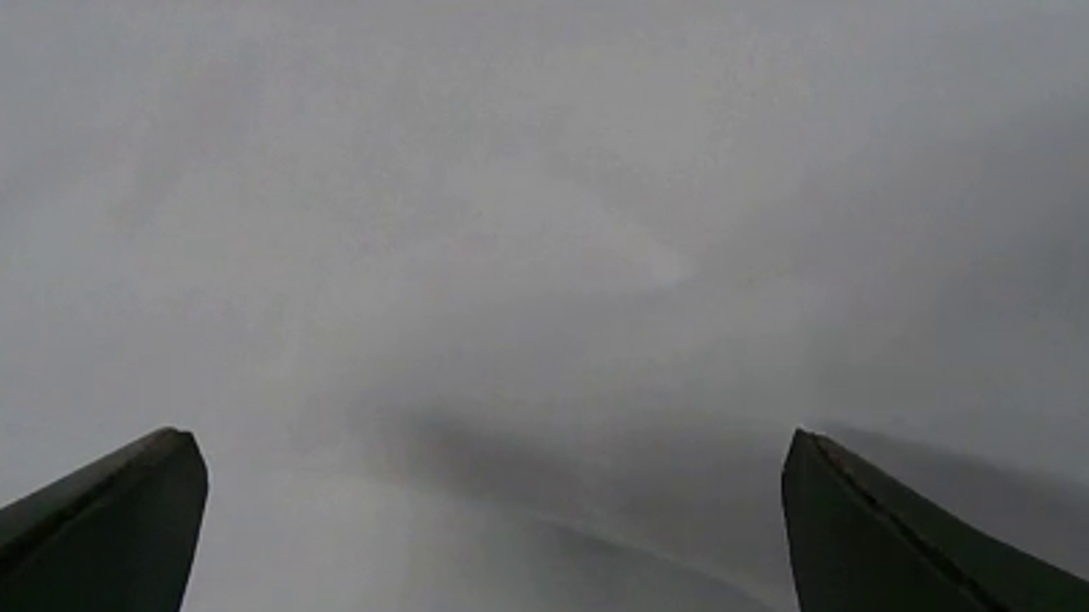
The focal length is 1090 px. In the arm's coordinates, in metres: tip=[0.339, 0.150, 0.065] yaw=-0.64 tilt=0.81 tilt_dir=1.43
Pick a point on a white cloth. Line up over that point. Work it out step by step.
White cloth: pixel (491, 281)
Spot straight below the gripper: (626, 386)
Offset right in the image ~ -0.027 m
Offset up in the image ~ 0.017 m
Image right, in the arm's axes = (cos(yaw), sin(yaw)) = (cos(-0.64), sin(-0.64)) = (0.802, -0.597)
Image up, in the arm's axes = (-sin(yaw), cos(yaw)) = (0.597, 0.802)
Move = offset right * image right + offset up * image up = -0.027 * (0.802, -0.597) + 0.017 * (0.597, 0.802) = (-0.012, 0.030) m
New position = tip + move = (0.339, 0.150) + (-0.012, 0.030) = (0.327, 0.180) m
Length of the move = sqrt((-0.012)**2 + 0.030**2) = 0.032 m
Lined up before the move (within 0.02 m)? 0.032 >= 0.02, so no
